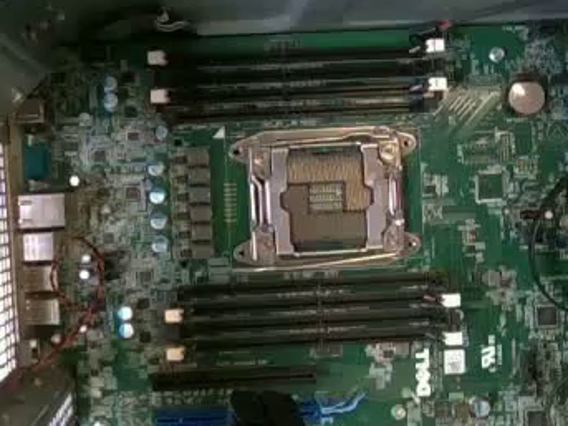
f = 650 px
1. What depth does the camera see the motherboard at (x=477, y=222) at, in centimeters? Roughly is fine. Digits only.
37
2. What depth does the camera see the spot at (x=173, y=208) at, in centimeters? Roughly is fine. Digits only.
35
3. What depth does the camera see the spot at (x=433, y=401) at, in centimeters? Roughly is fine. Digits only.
37
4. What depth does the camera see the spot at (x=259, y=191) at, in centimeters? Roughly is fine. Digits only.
36
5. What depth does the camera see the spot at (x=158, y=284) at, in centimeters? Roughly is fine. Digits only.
35
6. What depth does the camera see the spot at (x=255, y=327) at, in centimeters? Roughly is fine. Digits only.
36
